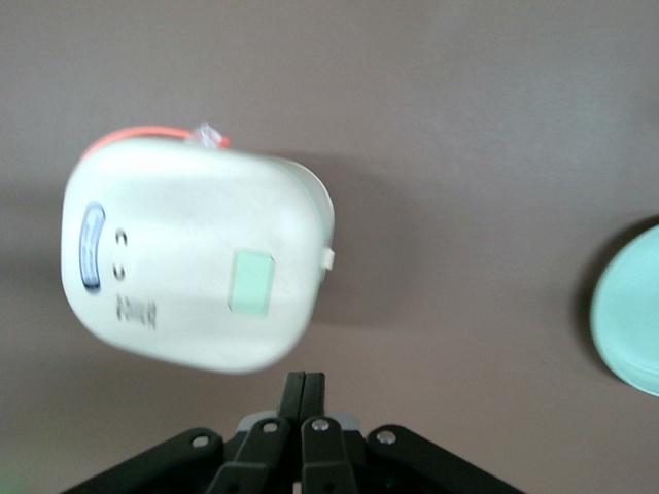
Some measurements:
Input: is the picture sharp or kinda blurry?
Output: a bit soft and blurry
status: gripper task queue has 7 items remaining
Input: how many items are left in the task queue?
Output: 7 items
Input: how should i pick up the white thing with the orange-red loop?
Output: grip it gently around its sides and avoid snagging the loop.
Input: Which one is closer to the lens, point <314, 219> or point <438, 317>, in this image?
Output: Point <314, 219>, I think.
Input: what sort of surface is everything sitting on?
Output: it's a plain, smooth, greyish-brown surface.
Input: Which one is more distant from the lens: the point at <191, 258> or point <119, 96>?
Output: Point <119, 96> sits farther back.
